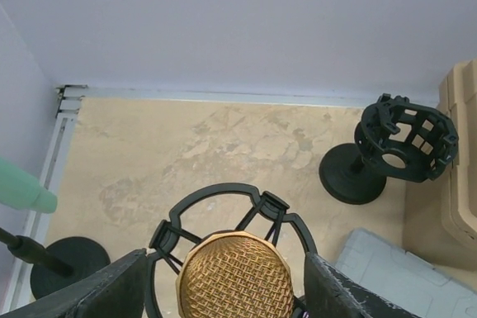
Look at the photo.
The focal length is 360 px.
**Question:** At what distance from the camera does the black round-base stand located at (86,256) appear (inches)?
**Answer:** 19.9

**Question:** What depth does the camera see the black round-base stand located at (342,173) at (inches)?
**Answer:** 22.6

